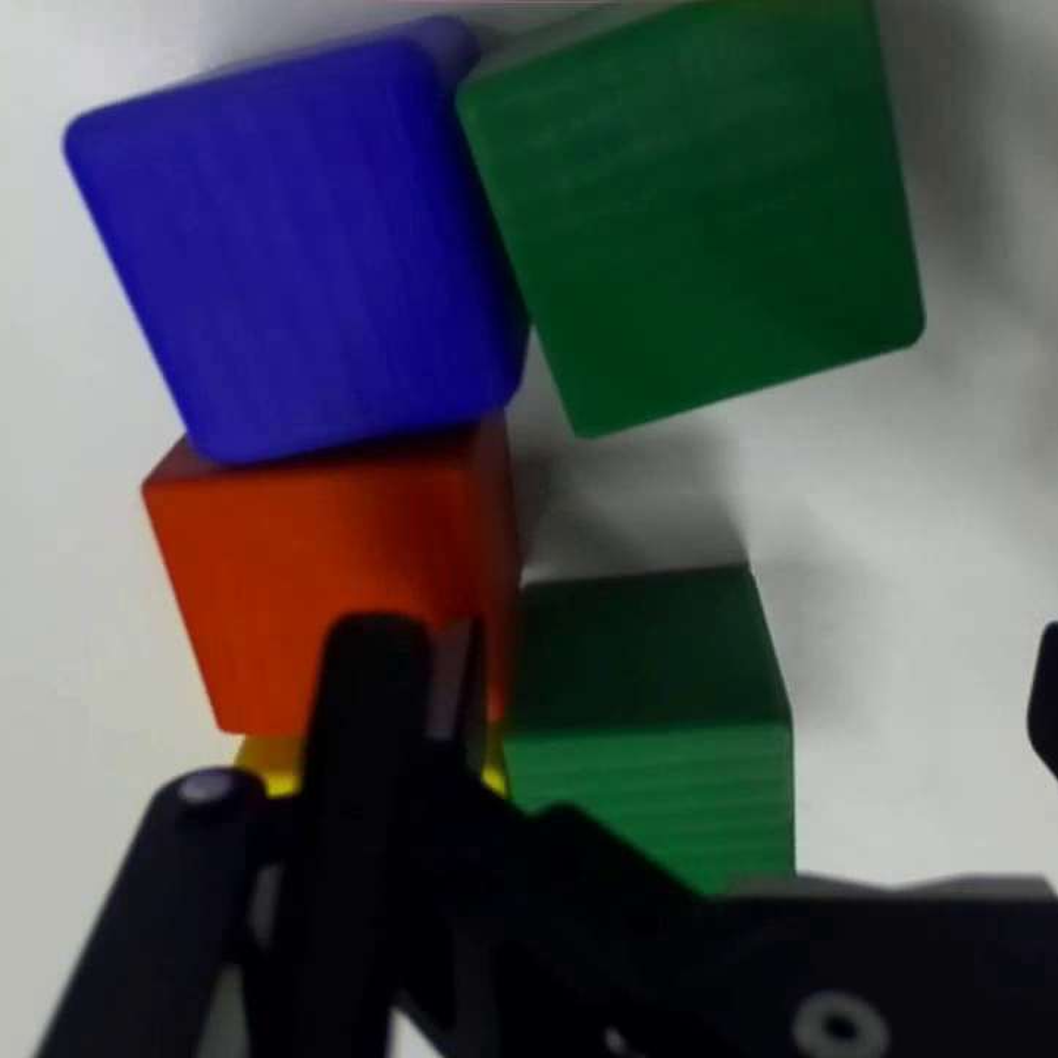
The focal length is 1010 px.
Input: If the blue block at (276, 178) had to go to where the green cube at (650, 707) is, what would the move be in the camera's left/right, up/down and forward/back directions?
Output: Right: 5.2cm, down: 7.6cm and forward: 4.9cm
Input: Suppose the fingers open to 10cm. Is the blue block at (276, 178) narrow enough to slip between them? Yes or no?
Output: Yes
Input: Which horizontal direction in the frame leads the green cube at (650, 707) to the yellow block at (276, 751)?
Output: Left
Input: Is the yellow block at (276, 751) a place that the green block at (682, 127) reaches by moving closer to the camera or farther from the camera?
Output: Farther
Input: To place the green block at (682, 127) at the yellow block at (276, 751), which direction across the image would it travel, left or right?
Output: Left
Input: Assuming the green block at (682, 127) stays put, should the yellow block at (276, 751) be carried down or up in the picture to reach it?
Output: Up
